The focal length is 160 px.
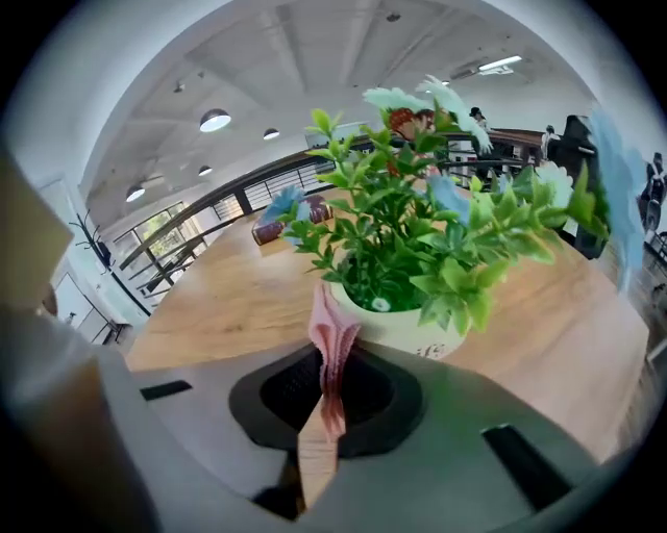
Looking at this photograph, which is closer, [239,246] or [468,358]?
[468,358]

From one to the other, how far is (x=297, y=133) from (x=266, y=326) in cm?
643.6

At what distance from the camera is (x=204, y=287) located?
1.002 feet

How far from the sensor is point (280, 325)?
0.607 feet

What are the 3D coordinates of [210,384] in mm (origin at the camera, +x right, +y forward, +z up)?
(-147, 130, -145)

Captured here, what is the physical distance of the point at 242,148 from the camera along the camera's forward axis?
4.101 m

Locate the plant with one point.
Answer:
(417, 239)

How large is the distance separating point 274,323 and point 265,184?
616.1 centimetres

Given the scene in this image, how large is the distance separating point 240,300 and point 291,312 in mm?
112

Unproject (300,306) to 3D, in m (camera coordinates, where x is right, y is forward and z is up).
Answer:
(-0.044, 0.202, -0.058)

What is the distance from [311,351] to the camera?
84 millimetres

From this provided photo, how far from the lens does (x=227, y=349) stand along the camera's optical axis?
0.554 feet

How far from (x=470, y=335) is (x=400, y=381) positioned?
0.120 meters

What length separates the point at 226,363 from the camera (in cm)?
15.2

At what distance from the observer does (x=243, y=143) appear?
13.008 feet

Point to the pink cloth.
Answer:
(334, 328)

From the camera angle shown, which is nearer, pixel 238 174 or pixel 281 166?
pixel 281 166

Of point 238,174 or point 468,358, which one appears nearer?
point 468,358

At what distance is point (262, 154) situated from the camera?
4.579 meters
